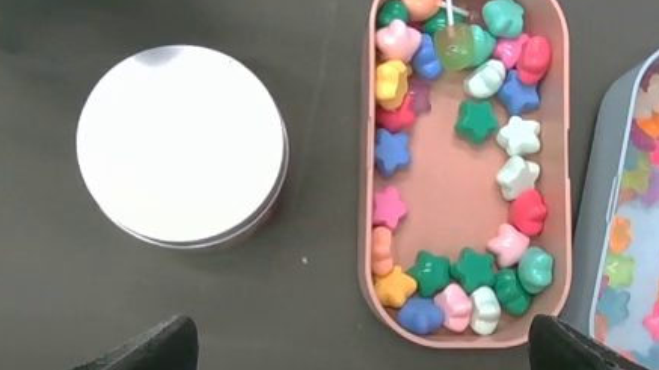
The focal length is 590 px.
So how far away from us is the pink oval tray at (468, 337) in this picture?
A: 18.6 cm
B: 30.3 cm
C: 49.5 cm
B
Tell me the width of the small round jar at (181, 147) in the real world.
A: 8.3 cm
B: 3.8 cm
A
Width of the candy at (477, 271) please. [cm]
2.2 cm
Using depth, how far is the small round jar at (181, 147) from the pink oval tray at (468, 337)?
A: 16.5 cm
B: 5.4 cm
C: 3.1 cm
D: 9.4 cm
A
